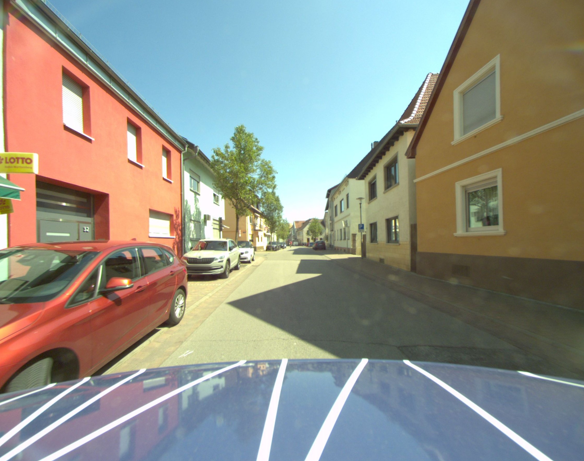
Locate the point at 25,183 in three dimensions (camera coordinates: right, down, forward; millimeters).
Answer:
(-5958, -1031, 5147)

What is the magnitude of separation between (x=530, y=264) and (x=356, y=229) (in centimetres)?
1948

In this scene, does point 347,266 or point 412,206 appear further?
point 347,266

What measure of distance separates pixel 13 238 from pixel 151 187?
5.77 metres

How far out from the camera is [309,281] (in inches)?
543

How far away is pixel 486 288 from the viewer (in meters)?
6.77

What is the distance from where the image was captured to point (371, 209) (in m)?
17.9

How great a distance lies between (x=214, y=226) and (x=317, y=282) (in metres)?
10.7

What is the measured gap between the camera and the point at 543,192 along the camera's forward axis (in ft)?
18.3

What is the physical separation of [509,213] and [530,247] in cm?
98

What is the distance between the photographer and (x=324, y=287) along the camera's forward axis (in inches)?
474

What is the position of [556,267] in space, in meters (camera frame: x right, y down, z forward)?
(5.71, 0.82, 5.27)

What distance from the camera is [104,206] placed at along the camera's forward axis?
25.1 feet

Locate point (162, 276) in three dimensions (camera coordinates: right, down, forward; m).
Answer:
(-2.42, 0.87, 4.30)

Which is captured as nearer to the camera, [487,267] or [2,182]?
[2,182]

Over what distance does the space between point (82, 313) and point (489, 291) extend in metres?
8.81

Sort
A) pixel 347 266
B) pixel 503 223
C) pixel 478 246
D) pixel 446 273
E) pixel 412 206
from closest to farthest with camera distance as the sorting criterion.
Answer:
1. pixel 503 223
2. pixel 478 246
3. pixel 446 273
4. pixel 412 206
5. pixel 347 266

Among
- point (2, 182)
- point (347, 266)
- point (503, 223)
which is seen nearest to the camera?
point (2, 182)

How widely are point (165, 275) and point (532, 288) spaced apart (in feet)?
26.5

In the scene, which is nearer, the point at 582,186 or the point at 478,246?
the point at 582,186

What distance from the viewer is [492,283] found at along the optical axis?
6622mm

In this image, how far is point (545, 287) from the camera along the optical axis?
5425 mm

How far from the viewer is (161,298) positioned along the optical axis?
3.76m
